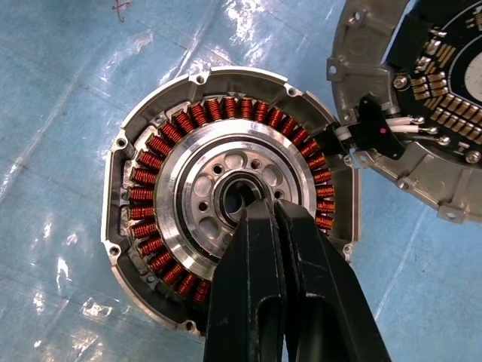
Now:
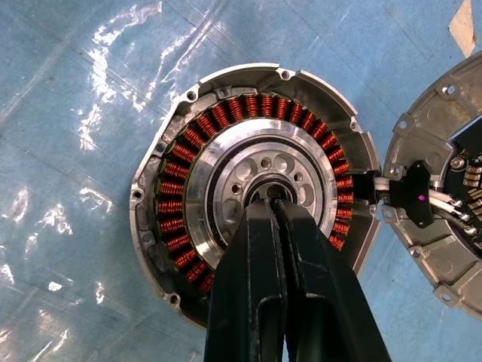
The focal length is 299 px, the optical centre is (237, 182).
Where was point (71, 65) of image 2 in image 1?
[80, 100]
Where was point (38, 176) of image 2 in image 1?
[61, 200]
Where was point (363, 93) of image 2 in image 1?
hidden
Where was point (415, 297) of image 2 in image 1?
[452, 287]
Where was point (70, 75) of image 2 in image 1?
[79, 108]
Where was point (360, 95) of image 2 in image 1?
hidden
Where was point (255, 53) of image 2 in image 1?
[245, 63]
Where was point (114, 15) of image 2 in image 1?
[112, 51]
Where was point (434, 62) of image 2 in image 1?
hidden
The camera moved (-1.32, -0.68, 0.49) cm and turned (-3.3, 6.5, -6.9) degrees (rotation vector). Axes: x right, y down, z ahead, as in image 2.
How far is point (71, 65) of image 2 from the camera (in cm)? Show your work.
Match in image 1: (80, 100)
Lens distortion: small
With the camera's turn undone = (80, 100) rotated by (3.3, -6.5, 6.9) degrees = (43, 53)
Parallax in x = 43 − 71 = -28 px
Pixels from centre = 43 − 237 = -194 px
Depth = (focal length × move right − pixels from centre × move ahead) ÷ parallax = (299 × (-1.32) − (-194) × 0.49) ÷ (-28) = (-394.68 − (-95.06)) ÷ (-28) = -299.62 ÷ (-28) = 10.7 cm
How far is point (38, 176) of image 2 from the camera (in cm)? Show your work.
Match in image 1: (61, 200)
Lens distortion: small
With the camera's turn undone = (61, 200) rotated by (3.3, -6.5, 6.9) degrees = (12, 158)
Parallax in x = 12 − 38 = -26 px
Pixels from centre = 12 − 237 = -225 px
Depth = (focal length × move right − pixels from centre × move ahead) ÷ parallax = (299 × (-1.32) − (-225) × 0.49) ÷ (-26) = (-394.68 − (-110.25)) ÷ (-26) = -284.43 ÷ (-26) = 10.9 cm
